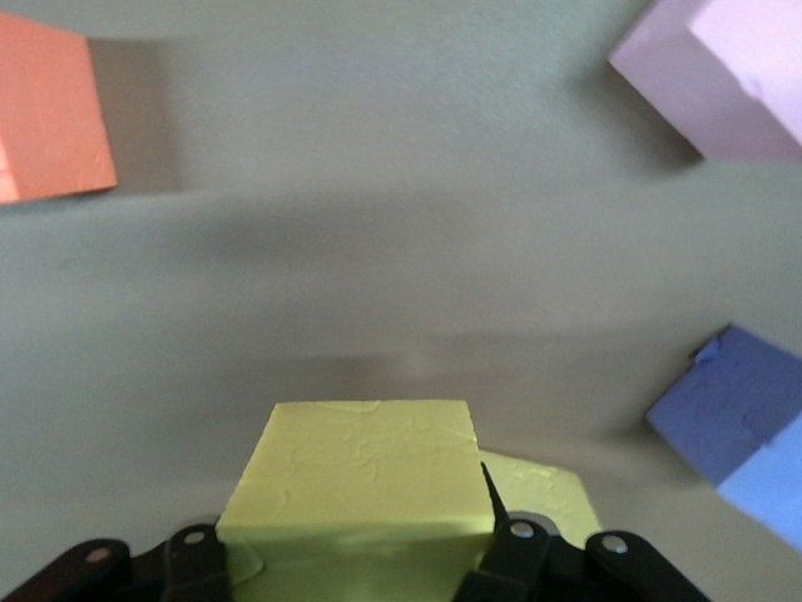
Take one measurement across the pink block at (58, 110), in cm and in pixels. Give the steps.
Real size ≈ 6.6 cm
Opposite edges: (58, 29), (58, 195)
Size in pixels = 195 − 29 = 166 px
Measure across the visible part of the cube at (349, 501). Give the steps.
Real size ≈ 6.1 cm
Opposite edges: (229, 501), (489, 501)
Size in pixels = 489 − 229 = 260 px
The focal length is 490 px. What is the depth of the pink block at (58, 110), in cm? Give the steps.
Depth = focal length × real size / size in pixels = 490 × 6.6 / 166 = 19.5 cm
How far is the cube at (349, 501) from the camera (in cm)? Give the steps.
Depth = focal length × real size / size in pixels = 490 × 6.1 / 260 = 11.5 cm
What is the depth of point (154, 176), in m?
0.219
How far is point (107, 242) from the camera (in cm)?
22.9
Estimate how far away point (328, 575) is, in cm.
10.8
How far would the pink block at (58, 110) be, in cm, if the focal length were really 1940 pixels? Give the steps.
Depth = focal length × real size / size in pixels = 1940 × 6.6 / 166 = 77.1 cm
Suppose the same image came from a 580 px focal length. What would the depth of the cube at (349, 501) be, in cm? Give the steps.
Depth = focal length × real size / size in pixels = 580 × 6.1 / 260 = 13.6 cm
